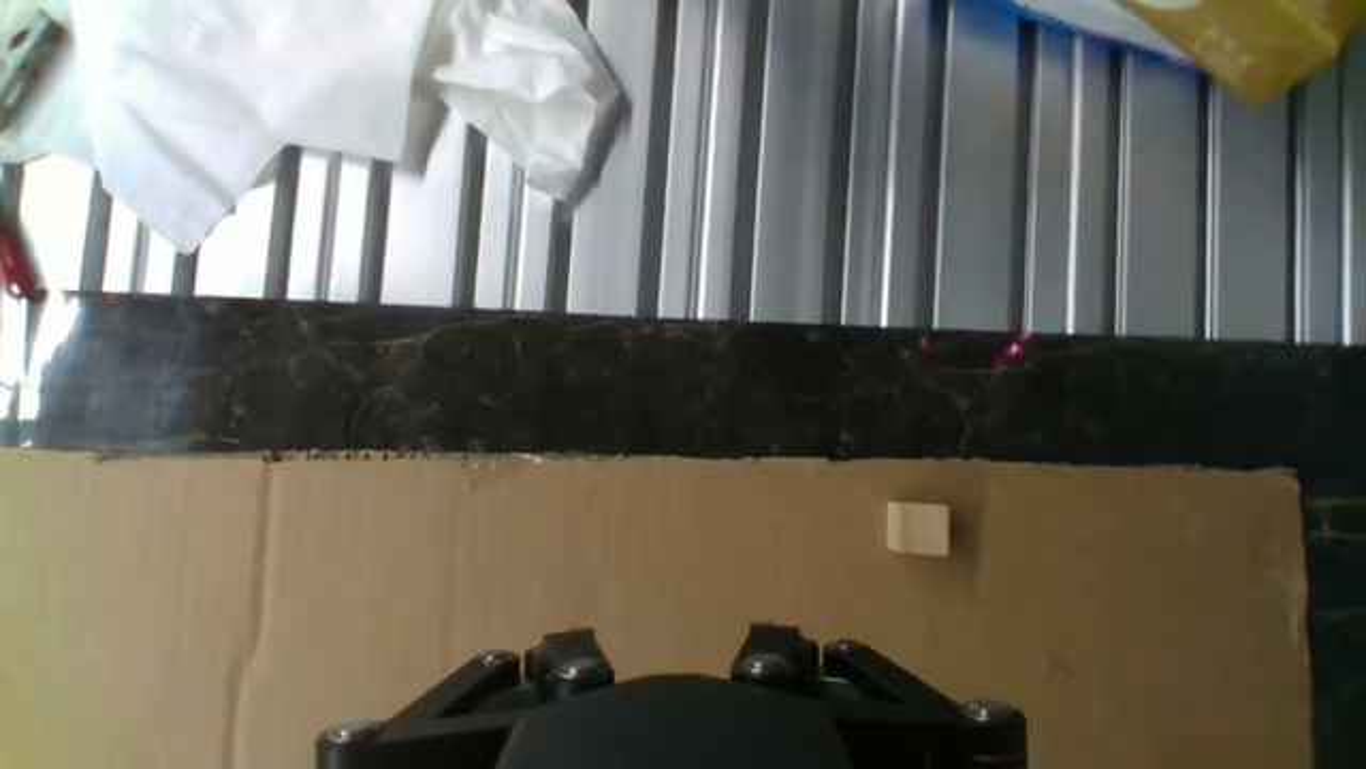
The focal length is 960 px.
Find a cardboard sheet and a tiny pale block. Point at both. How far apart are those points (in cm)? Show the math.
Cardboard sheet: pixel (248, 597), depth ≈ 39.4 cm
Tiny pale block: pixel (918, 522), depth ≈ 38.1 cm
Difference in the image plane ≈ 27.2 cm
Depth difference = 39.4 - 38.1 = 1.3 cm
Total distance = √(difference in the image plane² + depth difference²) = √(27.2² + 1.3²) = 27.2 cm
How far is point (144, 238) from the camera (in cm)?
41.5
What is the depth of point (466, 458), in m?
0.404
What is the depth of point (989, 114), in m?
0.426
